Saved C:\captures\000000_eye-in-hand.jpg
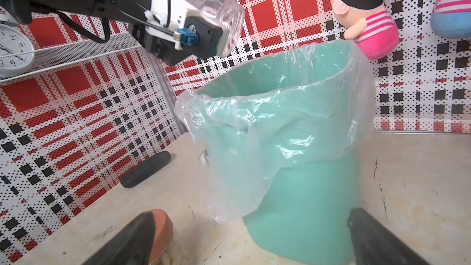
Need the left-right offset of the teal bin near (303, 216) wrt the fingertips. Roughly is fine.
right 6cm

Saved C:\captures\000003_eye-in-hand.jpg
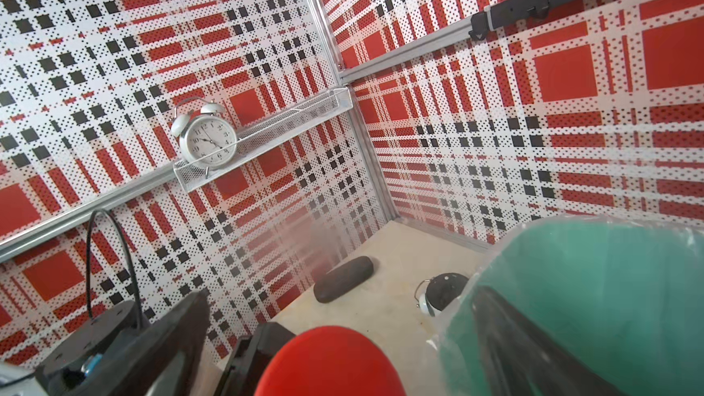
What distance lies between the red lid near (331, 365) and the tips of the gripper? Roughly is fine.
about 3cm

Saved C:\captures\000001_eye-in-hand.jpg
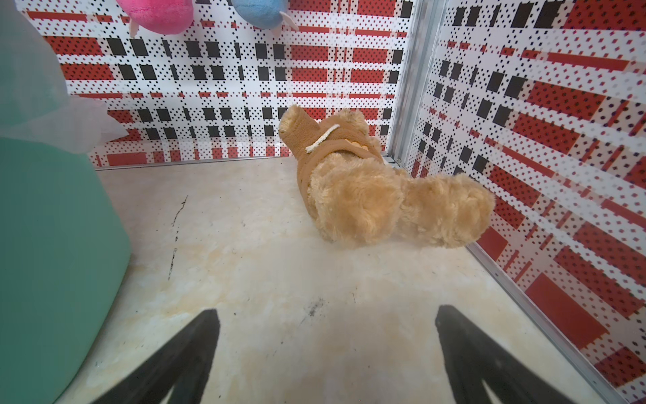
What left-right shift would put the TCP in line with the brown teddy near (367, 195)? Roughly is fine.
right 3cm

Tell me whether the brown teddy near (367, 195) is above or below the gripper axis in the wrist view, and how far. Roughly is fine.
up 2cm

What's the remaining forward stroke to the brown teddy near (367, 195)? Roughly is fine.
about 8cm

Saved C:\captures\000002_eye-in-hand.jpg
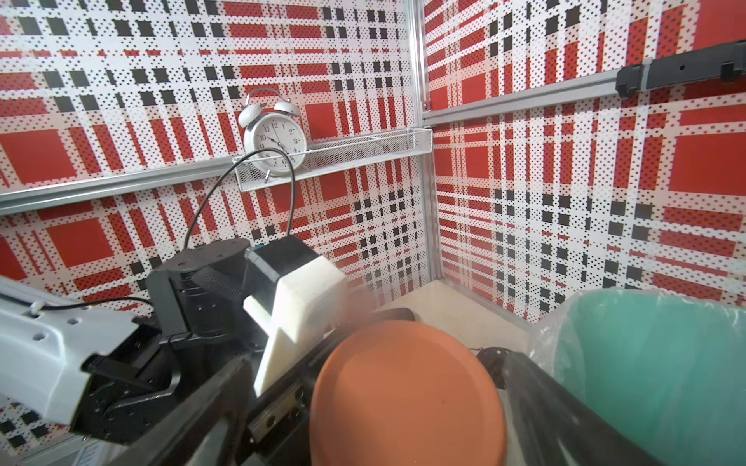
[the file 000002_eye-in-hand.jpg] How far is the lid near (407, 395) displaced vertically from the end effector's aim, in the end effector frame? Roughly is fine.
down 3cm

